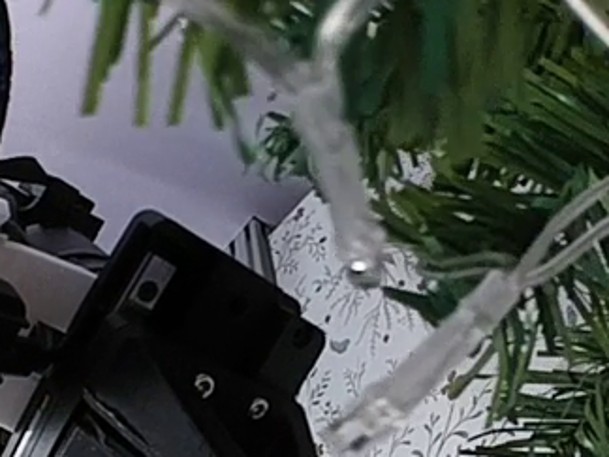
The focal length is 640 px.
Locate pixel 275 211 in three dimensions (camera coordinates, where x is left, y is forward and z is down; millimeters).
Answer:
(36, 794, -21)

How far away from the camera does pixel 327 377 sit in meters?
0.504

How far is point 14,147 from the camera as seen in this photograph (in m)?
0.692

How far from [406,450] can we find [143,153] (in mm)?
476

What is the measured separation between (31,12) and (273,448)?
603 millimetres

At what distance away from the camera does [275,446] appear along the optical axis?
171 millimetres

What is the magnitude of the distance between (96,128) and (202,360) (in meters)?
0.600

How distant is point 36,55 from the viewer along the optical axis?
0.642 m

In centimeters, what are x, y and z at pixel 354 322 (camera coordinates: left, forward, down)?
(-4.0, 51.4, 7.6)

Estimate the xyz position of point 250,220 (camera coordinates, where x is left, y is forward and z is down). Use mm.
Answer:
(66, 791, -9)

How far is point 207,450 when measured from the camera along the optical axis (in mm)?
132

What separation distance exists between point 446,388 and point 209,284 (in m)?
0.265

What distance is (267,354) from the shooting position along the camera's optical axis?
7.31 inches

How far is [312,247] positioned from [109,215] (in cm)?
27.7

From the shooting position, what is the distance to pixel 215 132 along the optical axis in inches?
28.60

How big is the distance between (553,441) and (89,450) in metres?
0.109

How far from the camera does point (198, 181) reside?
2.476ft

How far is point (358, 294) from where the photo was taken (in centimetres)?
53.2
